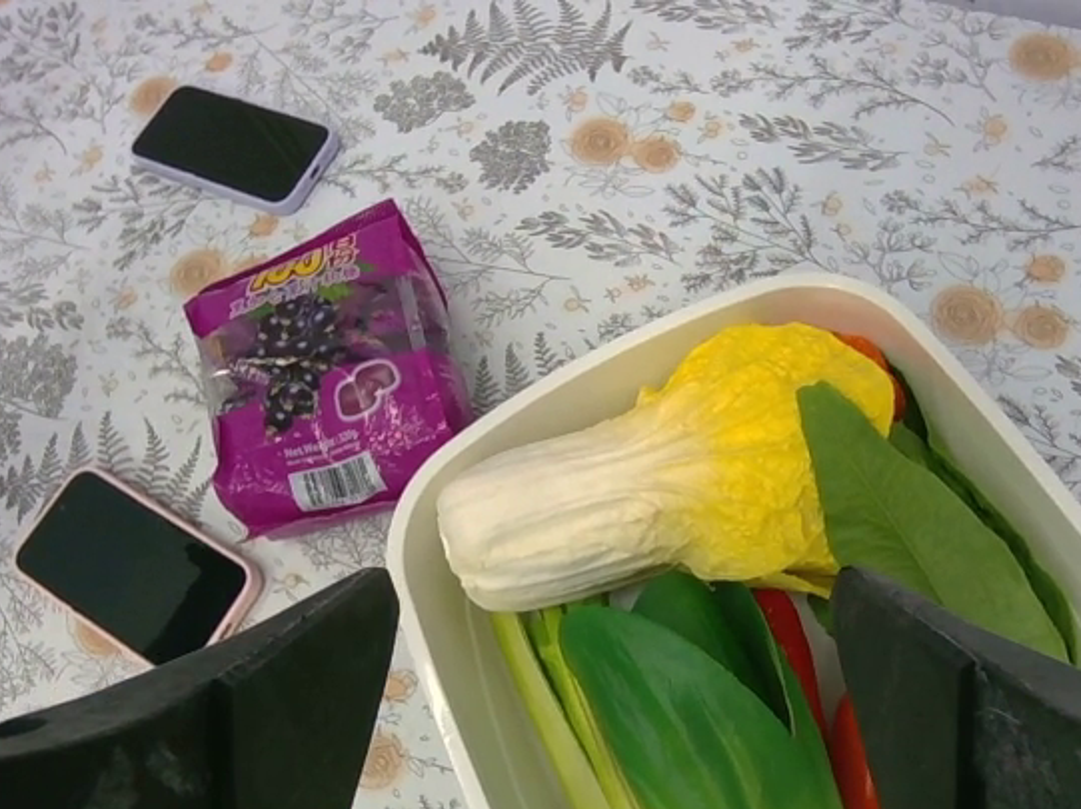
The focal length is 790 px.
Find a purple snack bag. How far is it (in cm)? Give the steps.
Location: (332, 374)
Opposite edges: (214, 436), (447, 322)
Span in the image = √((447 - 214)² + (436 - 322)²) = 259 px
Real span ≈ 13.6 cm
Distance from the camera = focal length · real span / span in the image = 790 · 13.6 / 259 = 41.5 cm
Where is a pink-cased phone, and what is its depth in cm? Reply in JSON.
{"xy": [246, 598], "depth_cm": 43.6}
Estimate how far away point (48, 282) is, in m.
0.55
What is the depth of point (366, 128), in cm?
55.6
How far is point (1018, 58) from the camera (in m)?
0.51
